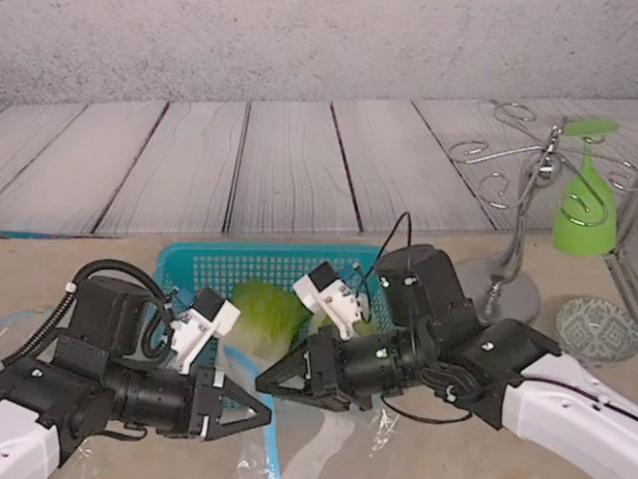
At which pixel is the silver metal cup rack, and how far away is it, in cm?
(528, 144), 93.1 cm
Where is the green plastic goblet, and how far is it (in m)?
(587, 214), 0.867 m
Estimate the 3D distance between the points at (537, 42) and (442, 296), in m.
0.572
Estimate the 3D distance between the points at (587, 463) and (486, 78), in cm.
68.6
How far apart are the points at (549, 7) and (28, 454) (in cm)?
87.5
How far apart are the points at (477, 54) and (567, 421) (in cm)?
66.1
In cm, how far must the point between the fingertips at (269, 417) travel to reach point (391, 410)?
12.3
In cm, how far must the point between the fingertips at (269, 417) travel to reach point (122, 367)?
16.2
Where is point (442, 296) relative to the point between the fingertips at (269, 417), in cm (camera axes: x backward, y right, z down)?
10.4, 14.3, -12.2
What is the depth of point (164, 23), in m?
0.992
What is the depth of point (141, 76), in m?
1.052
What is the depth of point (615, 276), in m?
1.205
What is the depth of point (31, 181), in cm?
118.8
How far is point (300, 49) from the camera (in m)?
1.026
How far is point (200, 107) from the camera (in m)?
1.090
